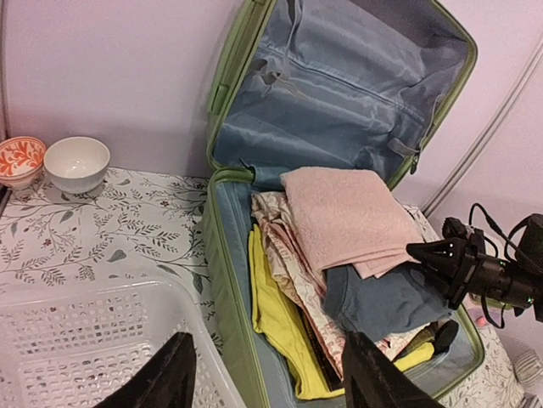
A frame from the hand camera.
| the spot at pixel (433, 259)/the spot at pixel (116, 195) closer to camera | the spot at pixel (433, 259) |
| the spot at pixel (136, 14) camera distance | 0.343 meters |
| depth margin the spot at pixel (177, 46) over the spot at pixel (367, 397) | 0.334 meters |
